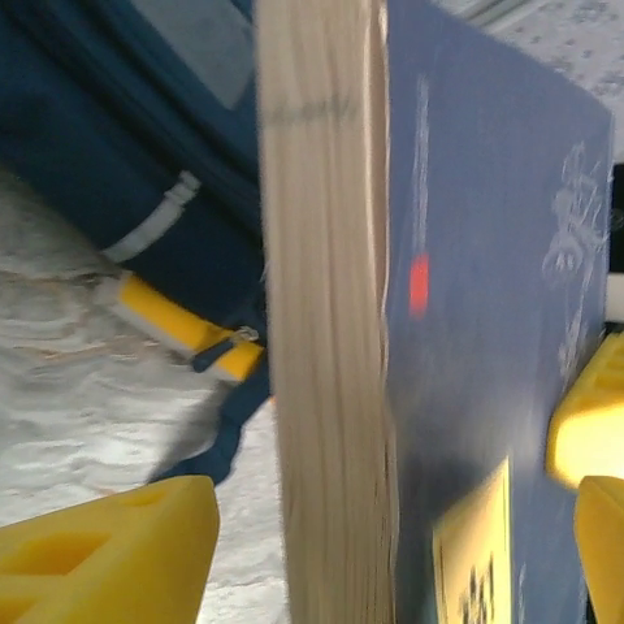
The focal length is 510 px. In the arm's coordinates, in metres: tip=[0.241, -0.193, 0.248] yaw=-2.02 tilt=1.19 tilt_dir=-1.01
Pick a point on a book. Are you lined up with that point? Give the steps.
Book: at (436, 165)
Where the gripper would land, going straight down: (395, 504)
Offset right in the image ≈ -0.030 m, after correcting for the viewing angle (in raw pixels, the point is right of the landing spot)
Offset up in the image ≈ 0.042 m
Image right, in the arm's axes = (cos(yaw), sin(yaw)) = (cos(-2.02), sin(-2.02)) = (-0.434, -0.901)
Image up, in the arm's axes = (-sin(yaw), cos(yaw)) = (0.901, -0.434)
Move = offset right × image right + offset up × image up = -0.030 × (-0.434, -0.901) + 0.042 × (0.901, -0.434) = (0.051, 0.009) m
Target = tip + move = (0.241, -0.193) + (0.051, 0.009) = (0.292, -0.184) m
Distance to move = √(0.051² + 0.009²) = 0.052 m
Lined up (within 0.02 m)? 0.052 ≥ 0.02, so no
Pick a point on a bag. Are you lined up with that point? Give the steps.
Bag: at (115, 103)
Where the gripper would land, going straight down: (395, 504)
Offset right in the image ≈ -0.023 m
Offset up in the image ≈ 0.188 m
Image right, in the arm's axes = (cos(yaw), sin(yaw)) = (cos(-2.02), sin(-2.02)) = (-0.434, -0.901)
Image up, in the arm's axes = (-sin(yaw), cos(yaw)) = (0.901, -0.434)
Move = offset right × image right + offset up × image up = -0.023 × (-0.434, -0.901) + 0.188 × (0.901, -0.434) = (0.179, -0.061) m
Target = tip + move = (0.241, -0.193) + (0.179, -0.061) = (0.420, -0.254) m
Distance to move = √(0.179² + (-0.061)²) = 0.189 m
Lined up (within 0.02 m)? 0.189 ≥ 0.02, so no
